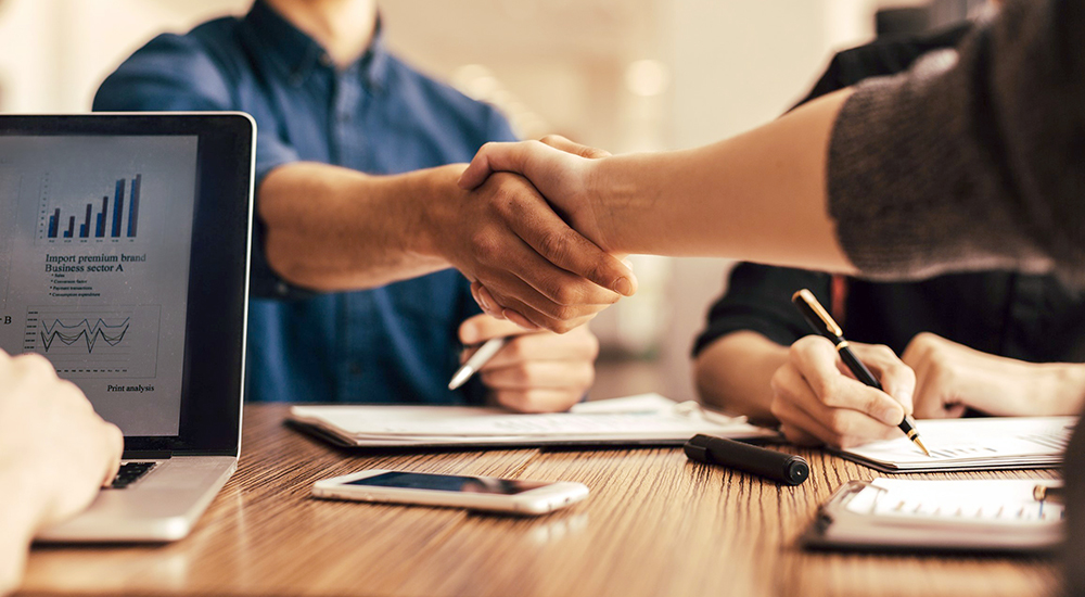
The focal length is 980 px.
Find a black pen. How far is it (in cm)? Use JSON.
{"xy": [845, 352], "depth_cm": 66.6}
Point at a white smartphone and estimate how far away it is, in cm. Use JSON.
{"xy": [451, 491], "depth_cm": 50.4}
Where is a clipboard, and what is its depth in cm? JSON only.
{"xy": [936, 528], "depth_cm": 43.3}
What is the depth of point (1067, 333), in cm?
95.5
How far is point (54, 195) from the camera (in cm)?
56.5
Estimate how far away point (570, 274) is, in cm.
69.0
